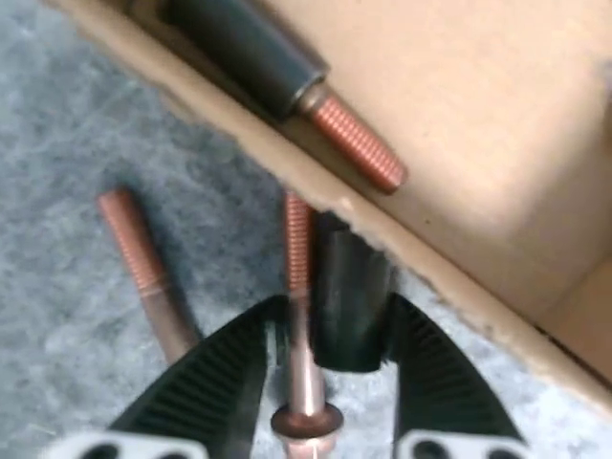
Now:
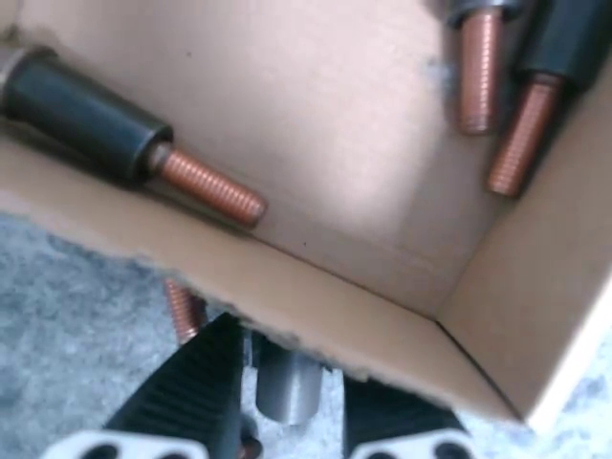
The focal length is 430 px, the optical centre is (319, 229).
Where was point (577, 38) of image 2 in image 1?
out of view
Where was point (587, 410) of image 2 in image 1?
out of view
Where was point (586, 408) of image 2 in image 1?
out of view
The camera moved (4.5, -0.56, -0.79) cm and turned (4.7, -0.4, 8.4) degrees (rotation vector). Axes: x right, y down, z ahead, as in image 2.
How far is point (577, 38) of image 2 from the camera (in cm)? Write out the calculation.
Match in image 1: out of view, so can't triangulate
Depth ≈ 10.7 cm
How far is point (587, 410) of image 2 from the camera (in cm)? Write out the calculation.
Match in image 1: out of view, so can't triangulate
Depth ≈ 13.7 cm
